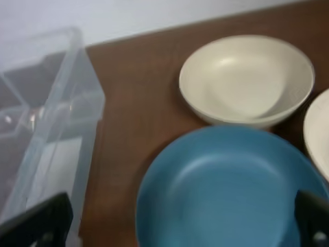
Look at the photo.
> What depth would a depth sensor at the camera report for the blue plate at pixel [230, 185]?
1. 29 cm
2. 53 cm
1
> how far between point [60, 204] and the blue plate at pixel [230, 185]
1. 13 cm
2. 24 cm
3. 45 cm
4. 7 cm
2
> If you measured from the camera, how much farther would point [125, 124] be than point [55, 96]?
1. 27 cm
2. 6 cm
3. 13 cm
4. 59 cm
3
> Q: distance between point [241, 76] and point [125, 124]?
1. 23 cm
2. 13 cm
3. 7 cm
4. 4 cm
1
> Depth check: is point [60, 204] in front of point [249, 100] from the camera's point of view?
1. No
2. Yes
2
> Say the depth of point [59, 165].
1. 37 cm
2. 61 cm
1
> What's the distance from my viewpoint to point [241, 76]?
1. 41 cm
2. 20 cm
1
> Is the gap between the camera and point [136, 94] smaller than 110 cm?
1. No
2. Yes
2
